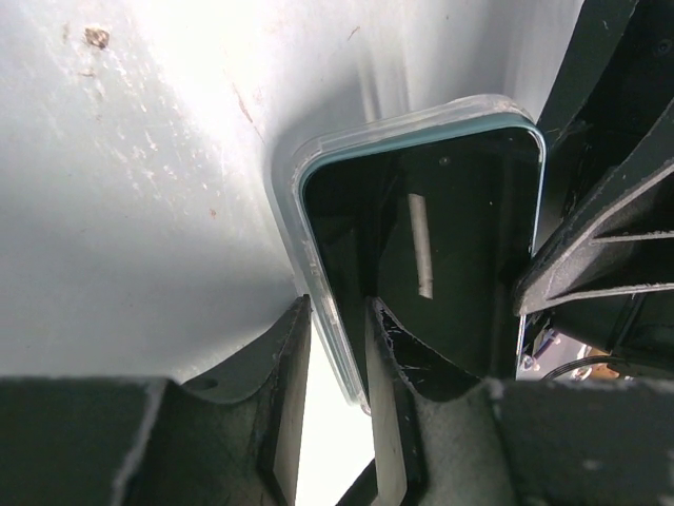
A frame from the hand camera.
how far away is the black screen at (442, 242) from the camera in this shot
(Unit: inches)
5.5 in
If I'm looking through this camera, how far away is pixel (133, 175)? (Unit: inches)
3.7 in
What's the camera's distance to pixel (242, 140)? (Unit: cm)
11.1 cm
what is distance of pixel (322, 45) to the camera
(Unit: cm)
11.9 cm
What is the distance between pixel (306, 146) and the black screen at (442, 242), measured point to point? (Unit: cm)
5.6 cm
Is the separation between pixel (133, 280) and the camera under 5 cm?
No
